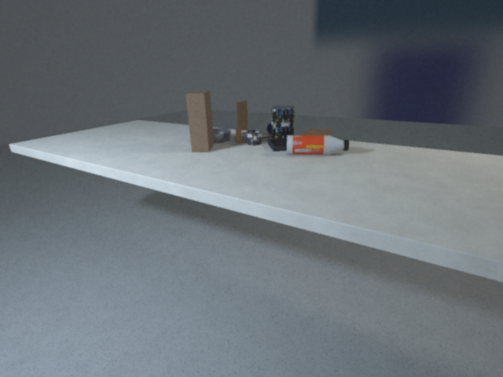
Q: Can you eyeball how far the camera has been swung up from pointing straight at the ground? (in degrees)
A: 68 degrees
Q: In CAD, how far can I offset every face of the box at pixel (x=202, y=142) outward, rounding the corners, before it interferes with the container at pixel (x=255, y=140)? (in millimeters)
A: 107 mm
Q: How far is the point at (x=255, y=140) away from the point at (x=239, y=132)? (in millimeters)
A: 61 mm
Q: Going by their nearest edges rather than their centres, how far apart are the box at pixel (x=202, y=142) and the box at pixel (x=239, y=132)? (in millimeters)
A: 72 mm
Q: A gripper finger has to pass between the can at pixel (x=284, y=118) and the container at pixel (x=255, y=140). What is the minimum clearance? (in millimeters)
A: 45 mm
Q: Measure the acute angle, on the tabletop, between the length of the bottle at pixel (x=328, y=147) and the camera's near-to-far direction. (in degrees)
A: 82 degrees
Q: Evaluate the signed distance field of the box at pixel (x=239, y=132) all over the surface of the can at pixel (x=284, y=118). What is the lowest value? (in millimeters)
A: 103 mm
